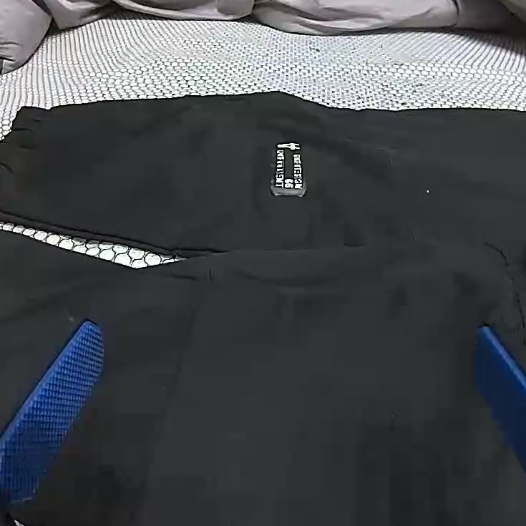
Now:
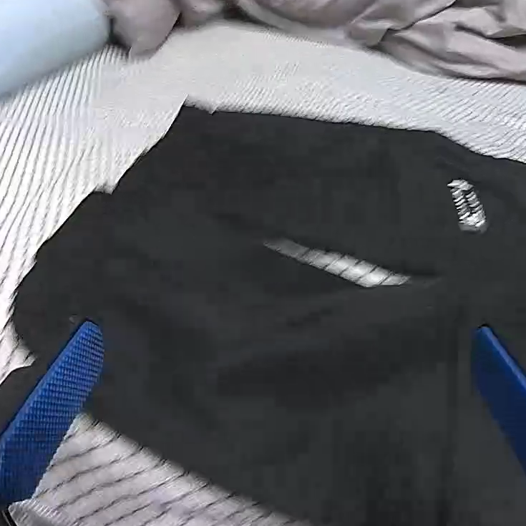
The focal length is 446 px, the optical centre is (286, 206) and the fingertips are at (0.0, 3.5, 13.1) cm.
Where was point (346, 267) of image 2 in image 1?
[122, 250]
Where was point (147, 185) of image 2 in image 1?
out of view
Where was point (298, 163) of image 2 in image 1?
[118, 148]
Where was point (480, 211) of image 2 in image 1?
[301, 172]
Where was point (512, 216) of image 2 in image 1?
[350, 172]
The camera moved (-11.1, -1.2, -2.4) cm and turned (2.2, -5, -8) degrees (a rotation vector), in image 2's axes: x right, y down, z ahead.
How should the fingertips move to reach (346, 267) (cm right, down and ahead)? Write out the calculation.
Match in image 1: (122, 250)
Lens distortion: small
Corrected for the turn = (122, 250) rotated by (-2.2, 5, 8) degrees = (159, 246)
Disparity in x = 159 − 346 = -187 px
Pixels from centre = 159 − 286 = -127 px
Depth = (focal length × move right − pixels from centre × move ahead) ÷ disparity = (446 × (-11.1) − (-127) × (-2.4)) ÷ (-187) = (-4950.6 − 304.8) ÷ (-187) = -5255.4 ÷ (-187) = 28.1 cm
Right of the camera = (x − centre x) × depth ÷ focal length = (346 − 286) × 28.1 ÷ 446 = 3.8 cm
Down from the camera = (y − centre y) × depth ÷ focal length = (267 − 206) × 28.1 ÷ 446 = 3.8 cm
From the fingertips = (right, down, depth) − fingertips = (3.8, 3.8, 28.1) − (0.0, 3.5, 13.1) = (3.8, 0.3, 15.0) cm
Is that point where the fingertips would close? no
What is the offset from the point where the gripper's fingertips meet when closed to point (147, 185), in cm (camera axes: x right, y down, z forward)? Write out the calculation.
Match in image 1: out of view, so can't triangulate
Depth by eye ≈ 32.5 cm
Right of the camera ≈ -10.5 cm
Down from the camera ≈ -1.5 cm
From the fingertips = (right, down, depth) − fingertips = (-10.5, -1.5, 32.5) − (0.0, 3.5, 13.1) = (-10.5, -5.0, 19.4) cm
Is that point where the fingertips would close? no
